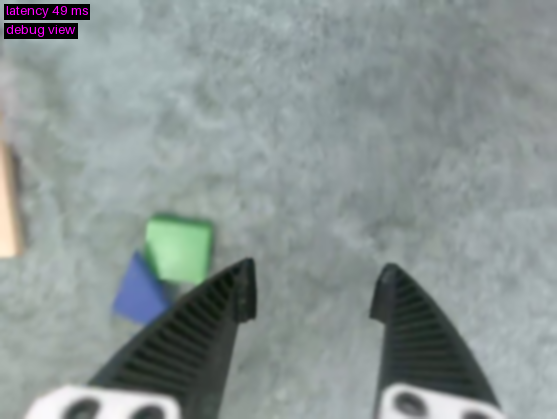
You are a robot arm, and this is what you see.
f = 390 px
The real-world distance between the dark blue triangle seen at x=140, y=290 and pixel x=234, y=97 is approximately 124 millimetres.
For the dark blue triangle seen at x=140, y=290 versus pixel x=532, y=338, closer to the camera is the dark blue triangle seen at x=140, y=290.
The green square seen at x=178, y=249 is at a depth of 229 millimetres.
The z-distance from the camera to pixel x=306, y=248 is 243 millimetres.
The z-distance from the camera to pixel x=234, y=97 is 217 millimetres.
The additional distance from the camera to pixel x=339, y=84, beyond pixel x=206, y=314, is 117 millimetres.
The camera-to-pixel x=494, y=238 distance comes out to 250 millimetres.
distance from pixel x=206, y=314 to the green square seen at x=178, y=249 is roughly 133 millimetres
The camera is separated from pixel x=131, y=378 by 80 millimetres.
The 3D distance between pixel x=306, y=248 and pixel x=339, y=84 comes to 98 millimetres.
